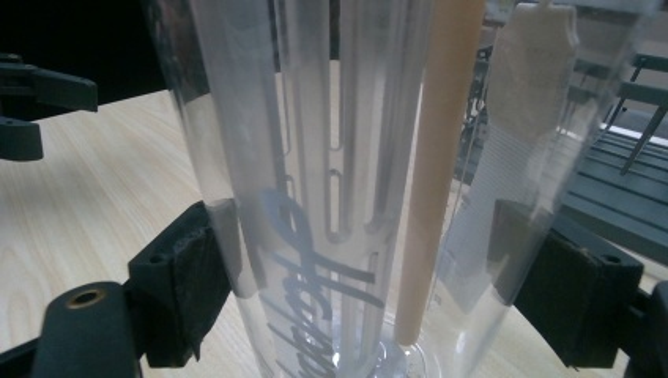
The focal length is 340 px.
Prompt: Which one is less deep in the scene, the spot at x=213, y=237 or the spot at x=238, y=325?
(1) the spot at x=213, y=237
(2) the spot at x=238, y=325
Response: (1) the spot at x=213, y=237

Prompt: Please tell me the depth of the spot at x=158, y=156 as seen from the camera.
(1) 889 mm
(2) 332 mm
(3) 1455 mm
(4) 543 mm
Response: (2) 332 mm

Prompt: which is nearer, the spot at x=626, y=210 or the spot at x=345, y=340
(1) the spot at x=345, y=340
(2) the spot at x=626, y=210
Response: (1) the spot at x=345, y=340

